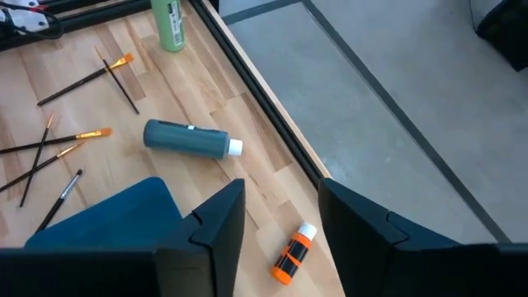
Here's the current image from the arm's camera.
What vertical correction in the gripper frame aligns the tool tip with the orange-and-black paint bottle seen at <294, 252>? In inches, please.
In gripper coordinates, the vertical correction needed to align with the orange-and-black paint bottle seen at <294, 252> is 9.8 in down.

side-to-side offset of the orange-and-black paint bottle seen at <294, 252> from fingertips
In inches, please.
The lateral shift required before the jaws line up with the orange-and-black paint bottle seen at <294, 252> is 1.5 in to the right.

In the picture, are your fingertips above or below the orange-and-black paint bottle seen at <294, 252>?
The fingertips appear above the orange-and-black paint bottle seen at <294, 252> in the picture.

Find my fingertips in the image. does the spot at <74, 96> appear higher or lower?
The spot at <74, 96> is higher in the image.

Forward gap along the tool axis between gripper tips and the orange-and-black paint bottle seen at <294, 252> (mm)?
The approach-axis offset between the TCP and the orange-and-black paint bottle seen at <294, 252> is 237 mm.

